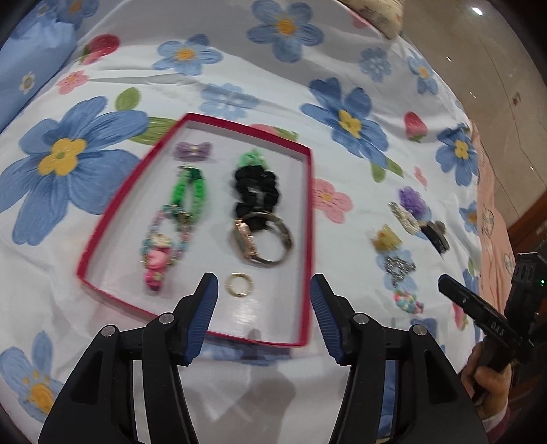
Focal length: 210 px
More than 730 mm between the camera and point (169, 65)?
No.
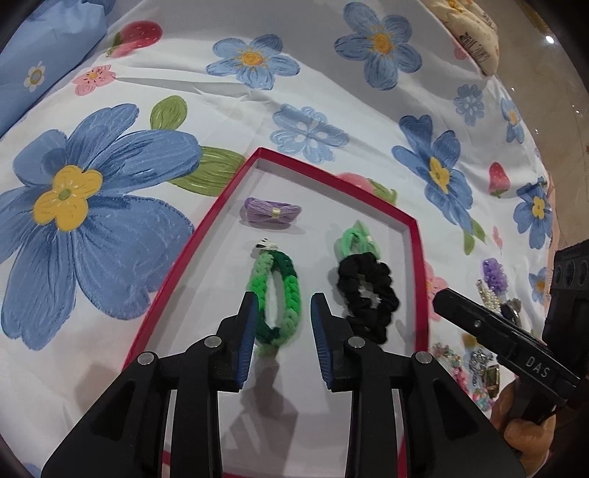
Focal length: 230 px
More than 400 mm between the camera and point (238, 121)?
No.
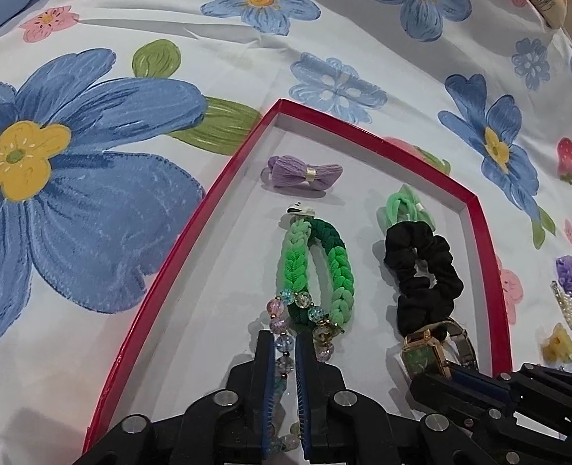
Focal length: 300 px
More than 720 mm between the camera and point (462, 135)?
No.
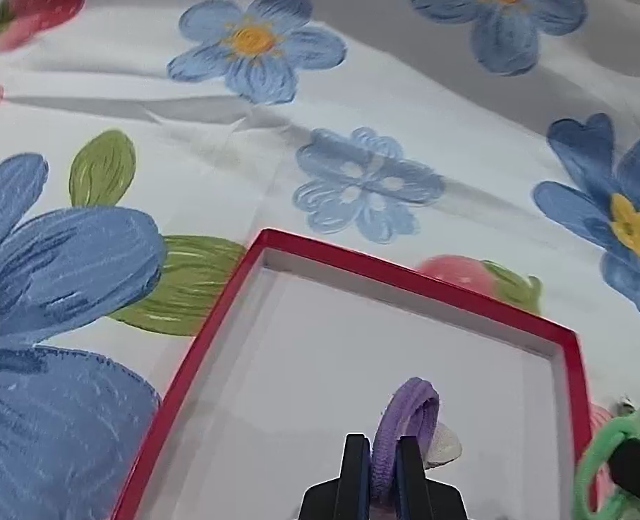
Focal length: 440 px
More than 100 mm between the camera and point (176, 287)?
Yes.
